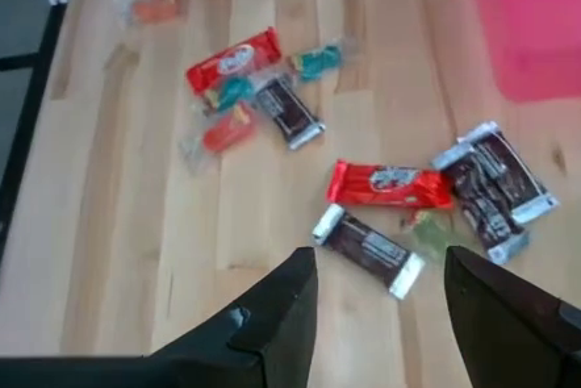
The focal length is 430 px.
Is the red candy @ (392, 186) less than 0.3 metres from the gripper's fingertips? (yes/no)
yes
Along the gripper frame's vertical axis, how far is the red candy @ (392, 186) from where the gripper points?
down by 0.043 metres
